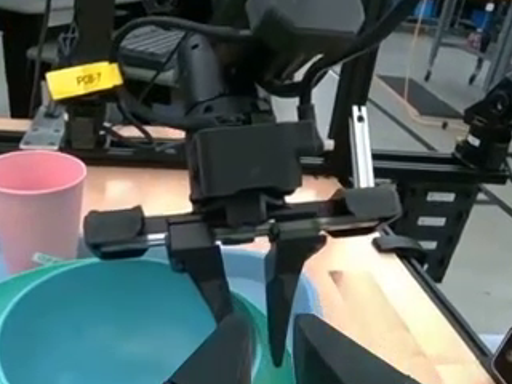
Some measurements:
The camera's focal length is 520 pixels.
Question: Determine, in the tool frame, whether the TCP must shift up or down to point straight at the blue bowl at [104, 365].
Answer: down

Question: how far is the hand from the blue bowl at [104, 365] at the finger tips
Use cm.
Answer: 26.8 centimetres

